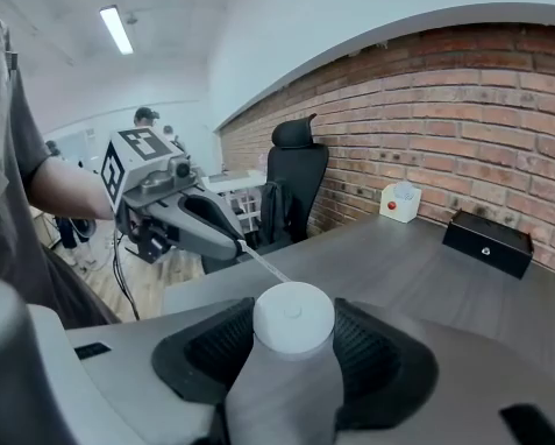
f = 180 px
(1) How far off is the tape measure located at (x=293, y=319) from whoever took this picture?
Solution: approximately 98 mm
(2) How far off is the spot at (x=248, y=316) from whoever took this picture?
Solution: approximately 94 mm
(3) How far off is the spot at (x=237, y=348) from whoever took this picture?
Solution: approximately 84 mm
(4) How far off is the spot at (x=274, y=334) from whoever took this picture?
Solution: approximately 90 mm
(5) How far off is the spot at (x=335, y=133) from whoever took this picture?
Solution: approximately 812 mm
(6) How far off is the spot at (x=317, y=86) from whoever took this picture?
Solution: approximately 821 mm
